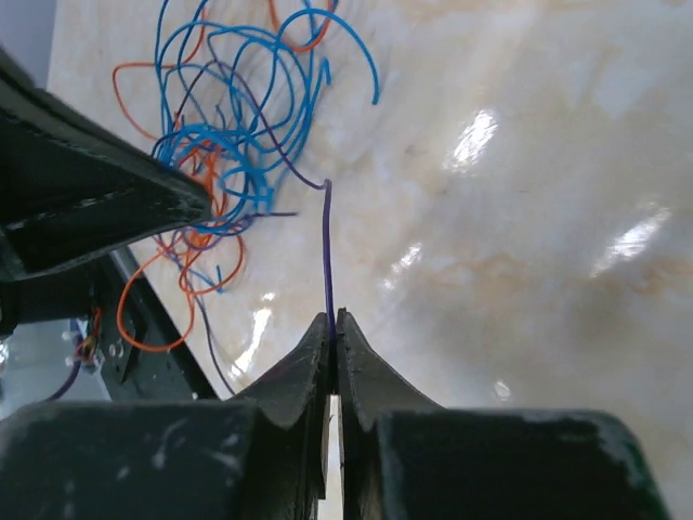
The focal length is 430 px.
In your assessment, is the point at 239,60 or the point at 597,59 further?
the point at 239,60

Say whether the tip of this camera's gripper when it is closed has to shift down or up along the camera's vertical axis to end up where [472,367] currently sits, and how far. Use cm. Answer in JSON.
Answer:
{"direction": "down", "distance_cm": 1.8}

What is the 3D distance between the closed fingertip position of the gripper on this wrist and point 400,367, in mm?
46

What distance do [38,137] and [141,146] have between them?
0.192 m

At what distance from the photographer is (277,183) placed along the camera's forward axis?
0.223 metres

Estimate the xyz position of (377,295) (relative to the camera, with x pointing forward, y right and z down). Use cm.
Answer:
(18.4, 1.3, 1.4)

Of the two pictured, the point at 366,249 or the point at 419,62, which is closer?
the point at 419,62

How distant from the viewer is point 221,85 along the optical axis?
253 millimetres

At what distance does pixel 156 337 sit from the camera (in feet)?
1.061

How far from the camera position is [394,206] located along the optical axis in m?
0.175

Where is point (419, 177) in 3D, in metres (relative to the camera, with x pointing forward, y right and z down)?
(0.167, 0.029, -0.034)

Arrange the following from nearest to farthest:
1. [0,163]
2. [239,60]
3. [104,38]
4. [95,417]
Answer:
[95,417]
[0,163]
[239,60]
[104,38]

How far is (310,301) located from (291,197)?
2.11 inches

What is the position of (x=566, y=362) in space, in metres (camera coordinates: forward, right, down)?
(0.134, 0.070, 0.032)

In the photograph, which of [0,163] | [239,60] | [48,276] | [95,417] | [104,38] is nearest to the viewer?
[95,417]

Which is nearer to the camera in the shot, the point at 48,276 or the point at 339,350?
the point at 339,350

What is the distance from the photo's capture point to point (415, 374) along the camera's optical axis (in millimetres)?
173

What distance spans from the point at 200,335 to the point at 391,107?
196mm

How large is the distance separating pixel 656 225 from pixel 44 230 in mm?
216

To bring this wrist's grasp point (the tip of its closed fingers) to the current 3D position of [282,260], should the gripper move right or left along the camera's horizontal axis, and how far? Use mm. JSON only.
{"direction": "left", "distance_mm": 30}

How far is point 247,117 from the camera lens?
0.238 metres

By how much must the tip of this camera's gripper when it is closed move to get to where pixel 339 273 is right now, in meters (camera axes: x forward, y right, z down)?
(0.049, 0.000, -0.016)

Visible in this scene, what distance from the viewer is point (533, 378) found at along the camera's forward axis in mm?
142

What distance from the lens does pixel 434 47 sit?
159mm

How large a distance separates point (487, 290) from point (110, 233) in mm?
159

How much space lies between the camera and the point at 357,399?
0.251 feet

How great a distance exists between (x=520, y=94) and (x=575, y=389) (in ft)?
0.319
